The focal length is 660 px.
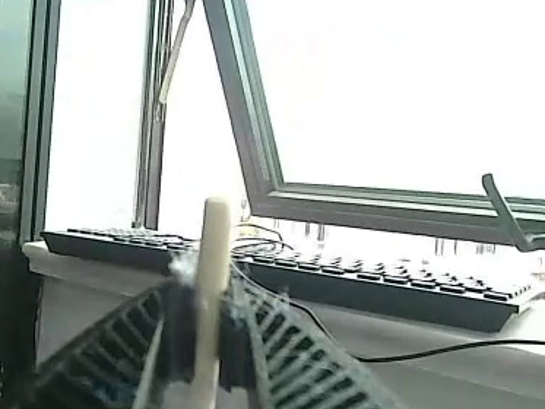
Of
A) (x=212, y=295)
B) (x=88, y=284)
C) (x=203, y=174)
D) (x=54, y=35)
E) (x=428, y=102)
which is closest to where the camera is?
(x=212, y=295)

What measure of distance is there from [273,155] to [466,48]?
13.05 inches

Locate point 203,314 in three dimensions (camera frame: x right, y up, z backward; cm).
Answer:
(-1.3, -2.1, -12.6)

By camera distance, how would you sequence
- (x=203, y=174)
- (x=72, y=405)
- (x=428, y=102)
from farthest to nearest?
(x=203, y=174) → (x=428, y=102) → (x=72, y=405)

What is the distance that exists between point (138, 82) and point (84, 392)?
0.744 meters

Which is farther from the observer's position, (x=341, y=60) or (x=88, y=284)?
(x=341, y=60)

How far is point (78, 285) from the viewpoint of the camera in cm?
69.1

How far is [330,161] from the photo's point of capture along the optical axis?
92.7 cm

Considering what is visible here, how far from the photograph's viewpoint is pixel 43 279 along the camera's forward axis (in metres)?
0.728

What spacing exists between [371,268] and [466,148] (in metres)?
0.350

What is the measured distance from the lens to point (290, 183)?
3.235 feet

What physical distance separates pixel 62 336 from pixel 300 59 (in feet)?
1.503

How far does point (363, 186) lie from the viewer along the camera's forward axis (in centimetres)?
91.4

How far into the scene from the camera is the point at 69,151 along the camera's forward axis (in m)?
0.742

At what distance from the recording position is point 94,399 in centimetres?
9.4

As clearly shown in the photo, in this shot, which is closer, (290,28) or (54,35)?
(54,35)

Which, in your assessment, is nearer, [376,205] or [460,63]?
[460,63]

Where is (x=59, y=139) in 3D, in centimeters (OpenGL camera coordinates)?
(-24.0, 7.3, -72.9)

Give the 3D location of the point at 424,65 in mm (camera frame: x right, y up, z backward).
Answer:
(180, 166, -781)

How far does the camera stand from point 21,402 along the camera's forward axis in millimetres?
92

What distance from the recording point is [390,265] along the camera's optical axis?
20.91 inches

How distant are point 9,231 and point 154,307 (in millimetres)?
657

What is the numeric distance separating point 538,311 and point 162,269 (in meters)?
0.290
